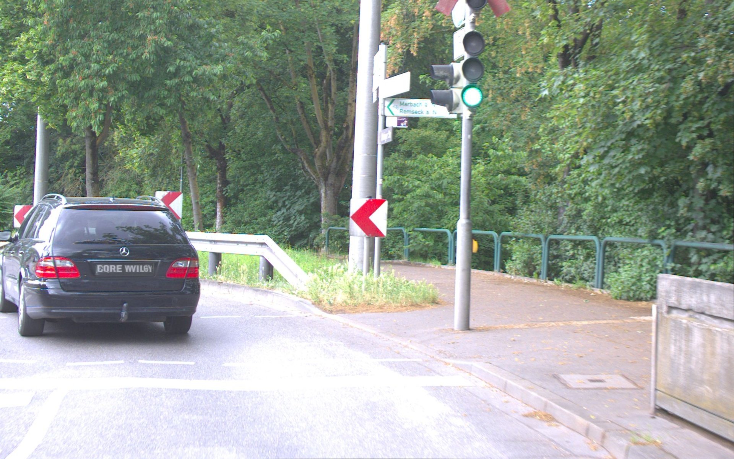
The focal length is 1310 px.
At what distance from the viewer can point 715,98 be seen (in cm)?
1648

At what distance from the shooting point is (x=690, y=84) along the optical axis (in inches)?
662

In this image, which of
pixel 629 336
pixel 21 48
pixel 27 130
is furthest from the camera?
pixel 27 130

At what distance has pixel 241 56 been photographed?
2881 cm

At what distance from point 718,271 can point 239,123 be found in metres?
30.6

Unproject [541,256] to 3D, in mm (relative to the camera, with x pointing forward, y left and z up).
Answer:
(24941, -3376, -592)

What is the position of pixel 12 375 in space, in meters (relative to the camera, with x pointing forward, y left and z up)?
(11.08, 2.98, -1.27)

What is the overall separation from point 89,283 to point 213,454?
5065mm

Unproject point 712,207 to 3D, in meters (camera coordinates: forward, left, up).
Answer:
(17.35, -4.61, 0.23)

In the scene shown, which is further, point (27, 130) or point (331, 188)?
point (27, 130)

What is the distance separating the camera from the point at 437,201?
33.3 metres

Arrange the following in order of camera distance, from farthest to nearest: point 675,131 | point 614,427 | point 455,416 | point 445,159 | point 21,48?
1. point 445,159
2. point 21,48
3. point 675,131
4. point 455,416
5. point 614,427

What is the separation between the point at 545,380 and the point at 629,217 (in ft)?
33.7

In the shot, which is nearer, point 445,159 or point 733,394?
point 733,394

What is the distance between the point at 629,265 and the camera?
22.2m

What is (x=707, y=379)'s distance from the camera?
7695mm

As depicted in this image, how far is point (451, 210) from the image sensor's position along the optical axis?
33.1 metres

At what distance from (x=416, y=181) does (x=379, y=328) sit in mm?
18341

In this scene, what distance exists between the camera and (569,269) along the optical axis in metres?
24.6

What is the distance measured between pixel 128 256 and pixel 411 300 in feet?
16.3

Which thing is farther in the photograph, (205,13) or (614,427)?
(205,13)

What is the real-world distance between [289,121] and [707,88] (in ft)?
83.6

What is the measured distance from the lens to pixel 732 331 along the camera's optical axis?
7.41 metres
